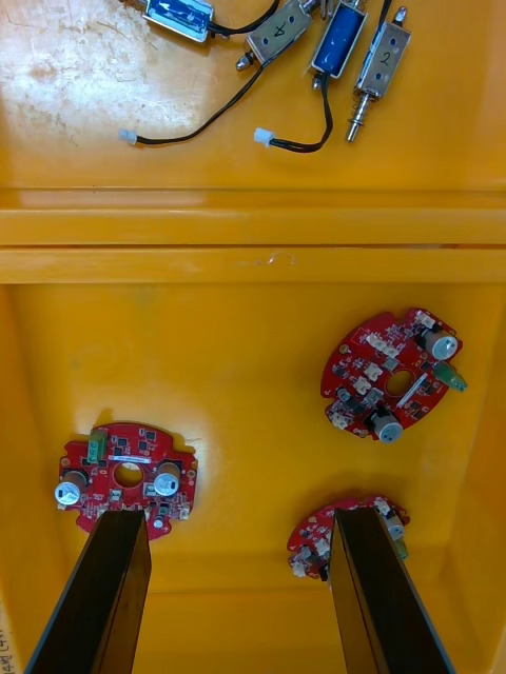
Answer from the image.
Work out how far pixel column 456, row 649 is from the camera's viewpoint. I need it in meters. About 0.30 meters
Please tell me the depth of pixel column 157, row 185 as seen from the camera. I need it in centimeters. About 22 centimeters
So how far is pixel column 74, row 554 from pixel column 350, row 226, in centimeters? About 31 centimeters
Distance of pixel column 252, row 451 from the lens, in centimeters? About 28 centimeters
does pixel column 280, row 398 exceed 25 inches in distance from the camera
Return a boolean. False
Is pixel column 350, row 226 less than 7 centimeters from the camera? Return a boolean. False
